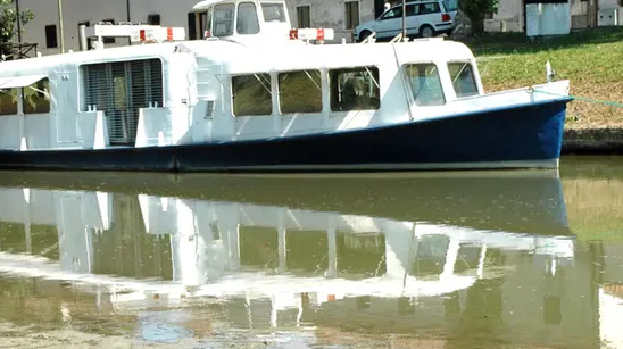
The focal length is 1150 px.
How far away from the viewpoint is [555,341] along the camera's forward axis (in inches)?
346

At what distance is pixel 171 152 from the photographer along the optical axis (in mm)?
23459

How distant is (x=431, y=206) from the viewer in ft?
55.4

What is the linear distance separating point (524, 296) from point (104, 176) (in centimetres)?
1502

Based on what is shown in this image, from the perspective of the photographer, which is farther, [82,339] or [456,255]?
[456,255]

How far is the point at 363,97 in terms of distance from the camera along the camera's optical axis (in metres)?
21.4

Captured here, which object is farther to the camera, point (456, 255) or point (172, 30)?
point (172, 30)

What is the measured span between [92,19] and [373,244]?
43.7 metres

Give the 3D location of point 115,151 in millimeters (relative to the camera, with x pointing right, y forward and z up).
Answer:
(-4148, 24248, 479)

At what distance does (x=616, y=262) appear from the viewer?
480 inches

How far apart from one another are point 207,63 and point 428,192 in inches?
256

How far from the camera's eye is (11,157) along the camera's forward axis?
87.1 ft

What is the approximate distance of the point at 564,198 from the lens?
685 inches

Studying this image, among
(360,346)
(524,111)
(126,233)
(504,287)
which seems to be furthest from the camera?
(524,111)

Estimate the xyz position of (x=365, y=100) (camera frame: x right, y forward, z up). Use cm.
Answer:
(100, 2134, 137)

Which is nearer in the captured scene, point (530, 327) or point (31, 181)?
point (530, 327)

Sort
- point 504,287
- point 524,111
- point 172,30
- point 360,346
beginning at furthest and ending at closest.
point 172,30
point 524,111
point 504,287
point 360,346

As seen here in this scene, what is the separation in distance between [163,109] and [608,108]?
954cm

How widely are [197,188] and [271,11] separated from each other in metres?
5.08

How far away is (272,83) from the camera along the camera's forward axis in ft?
72.6

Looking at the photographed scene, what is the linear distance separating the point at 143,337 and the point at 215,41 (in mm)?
15084

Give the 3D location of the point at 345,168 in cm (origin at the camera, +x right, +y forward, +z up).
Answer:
(62, 2152, 11)

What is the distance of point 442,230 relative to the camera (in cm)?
1469
